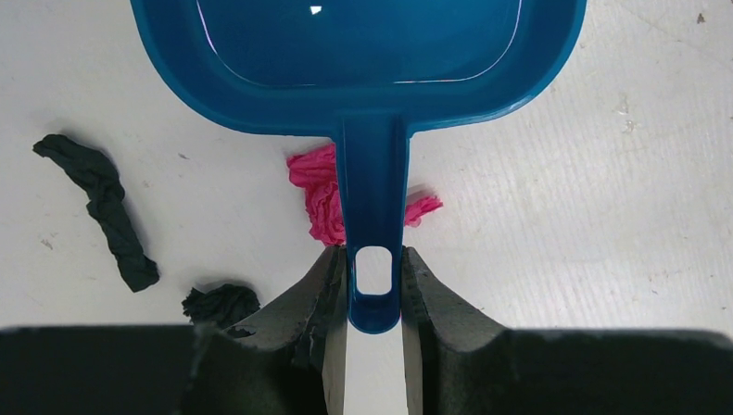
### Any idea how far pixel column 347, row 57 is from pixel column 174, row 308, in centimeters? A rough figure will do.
26 cm

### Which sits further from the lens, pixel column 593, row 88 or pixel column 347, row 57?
Pixel column 593, row 88

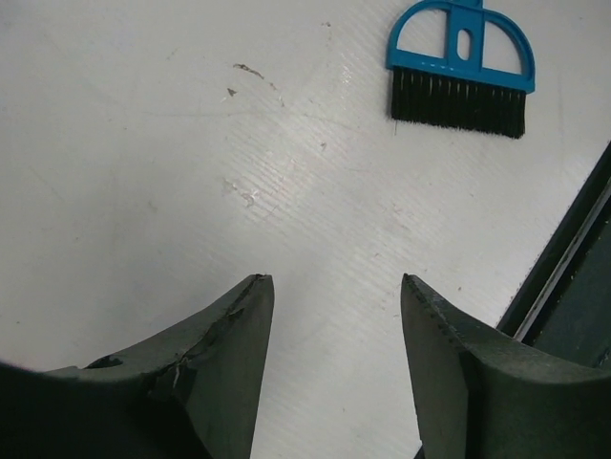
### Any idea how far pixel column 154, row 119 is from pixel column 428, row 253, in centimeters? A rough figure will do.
18 cm

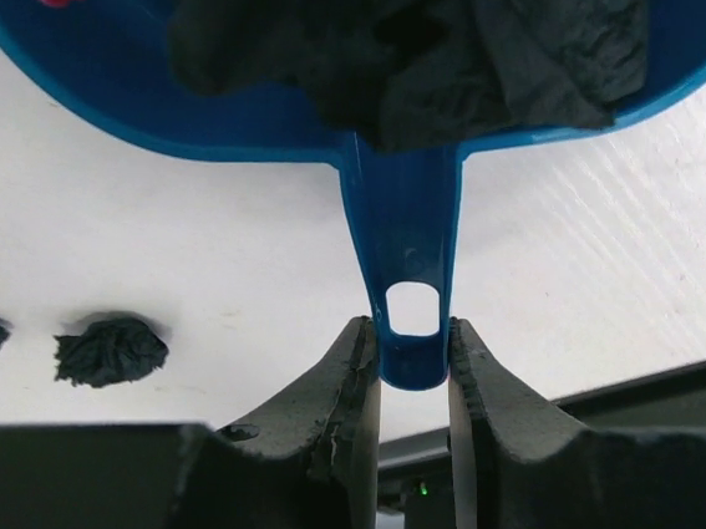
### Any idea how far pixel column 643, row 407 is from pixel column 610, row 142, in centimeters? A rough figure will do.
19 cm

